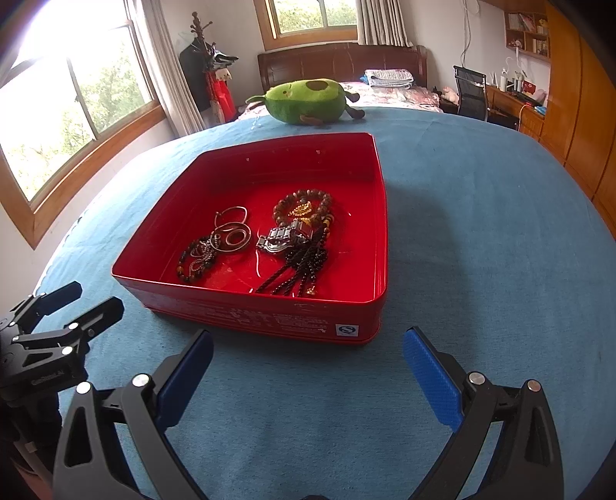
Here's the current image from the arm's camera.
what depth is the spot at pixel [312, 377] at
Its depth is about 15.9 centimeters.
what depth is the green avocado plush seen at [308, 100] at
Its depth is about 40.6 centimeters.
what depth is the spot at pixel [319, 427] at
Its depth is about 13.5 centimeters.
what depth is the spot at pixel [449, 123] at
Its depth is about 41.0 centimeters.
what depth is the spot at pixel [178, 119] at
Its depth is about 144.4 centimeters.
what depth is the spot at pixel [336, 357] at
Its depth is about 16.6 centimeters.
